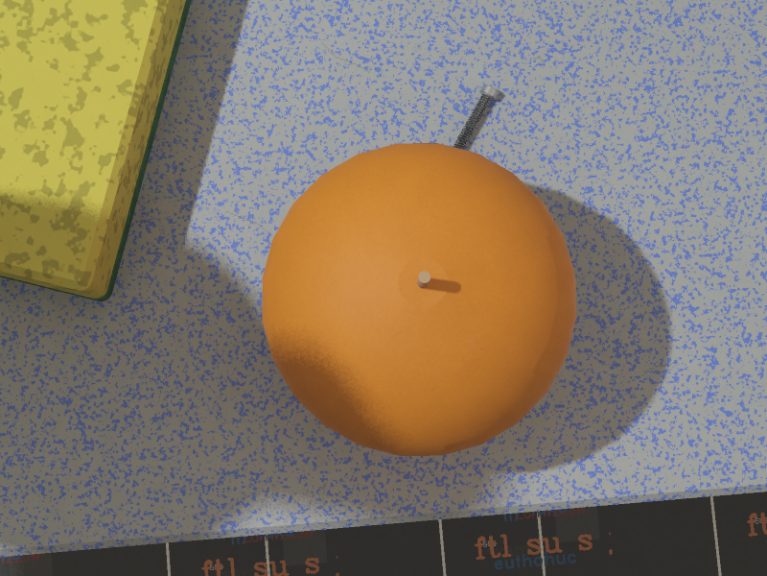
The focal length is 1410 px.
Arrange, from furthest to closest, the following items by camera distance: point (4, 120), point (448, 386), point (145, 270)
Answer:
point (145, 270)
point (4, 120)
point (448, 386)

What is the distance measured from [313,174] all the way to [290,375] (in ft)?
0.239

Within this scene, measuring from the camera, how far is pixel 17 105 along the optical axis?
1.134 ft

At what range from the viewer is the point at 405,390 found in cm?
30.5

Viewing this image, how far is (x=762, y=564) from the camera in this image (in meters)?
1.181

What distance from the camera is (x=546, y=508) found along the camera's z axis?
365 mm

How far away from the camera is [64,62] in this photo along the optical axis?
0.347m

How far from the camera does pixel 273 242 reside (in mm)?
329

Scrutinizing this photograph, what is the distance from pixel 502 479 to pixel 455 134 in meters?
0.092

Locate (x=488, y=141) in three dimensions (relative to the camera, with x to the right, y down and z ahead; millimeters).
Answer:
(28, -39, 375)

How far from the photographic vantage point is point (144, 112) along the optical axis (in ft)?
1.163

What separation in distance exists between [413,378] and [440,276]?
0.075 feet

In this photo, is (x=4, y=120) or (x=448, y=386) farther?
(x=4, y=120)

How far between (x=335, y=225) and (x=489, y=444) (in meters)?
0.087

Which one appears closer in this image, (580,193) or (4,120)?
(4,120)

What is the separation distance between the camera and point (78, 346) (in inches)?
14.50

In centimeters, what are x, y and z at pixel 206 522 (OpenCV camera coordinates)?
(-4.6, 6.1, 36.3)

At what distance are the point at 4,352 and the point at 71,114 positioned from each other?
0.067 meters

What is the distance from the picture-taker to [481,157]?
32.5 centimetres

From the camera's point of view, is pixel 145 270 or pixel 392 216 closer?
pixel 392 216

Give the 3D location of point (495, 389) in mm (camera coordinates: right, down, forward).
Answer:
(25, 22, 309)

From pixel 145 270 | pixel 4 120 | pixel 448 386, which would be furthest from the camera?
pixel 145 270
